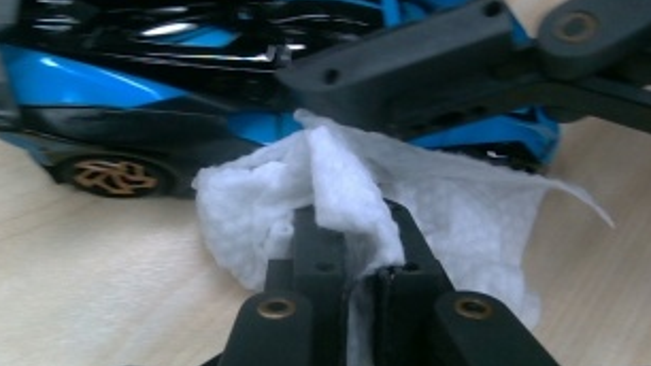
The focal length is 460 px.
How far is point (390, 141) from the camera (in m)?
0.080
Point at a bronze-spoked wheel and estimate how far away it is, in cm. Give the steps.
Position in the image: (105, 175)
Endpoints: (62, 176), (169, 176)
Span in pixels = 169 − 62 = 107 px
True span ≈ 2.2 cm
Distance = focal length × true span ÷ span in pixels = 460 × 2.2 ÷ 107 = 9.5 cm
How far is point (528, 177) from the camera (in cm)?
10.9
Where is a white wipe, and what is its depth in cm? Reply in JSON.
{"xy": [332, 169], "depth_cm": 7.3}
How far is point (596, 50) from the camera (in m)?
0.061
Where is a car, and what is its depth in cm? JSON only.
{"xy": [111, 52], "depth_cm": 9.4}
